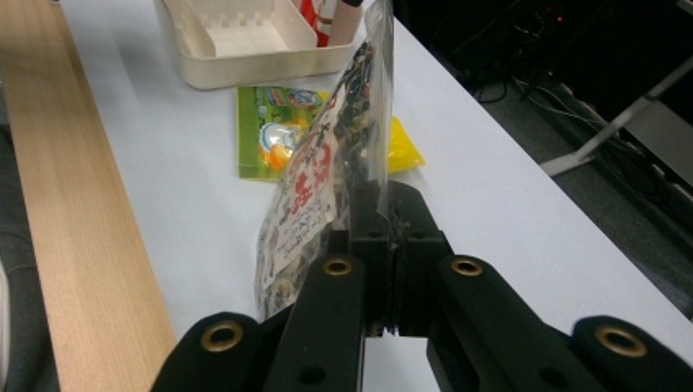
Distance, point 442,110 to point 553,200?
A. 52.1 cm
B. 19.5 cm
C. 31.9 cm
D. 12.0 cm
Answer: B.
Identify whichever of point 496,306 and point 442,110 lies farther from the camera.
A. point 442,110
B. point 496,306
Answer: A.
Who's closer to the camera, point 581,116 or point 393,340?
A. point 581,116
B. point 393,340
Answer: B.
From this vantage point, how far off is point 553,200?
A. 47.2 cm
B. 28.2 cm
Answer: A.
How far off is point 192,234 from whoever took this picture?
A. 20.8 cm
B. 31.3 cm
Answer: B.
How far into the scene is point 535,31, counting from the camera?
A. 170.5 cm
B. 97.0 cm
C. 31.4 cm
D. 55.2 cm
Answer: A.
Q: distance between point 393,340 and point 192,234?
A. 8.3 cm
B. 12.9 cm
C. 19.9 cm
Answer: C.
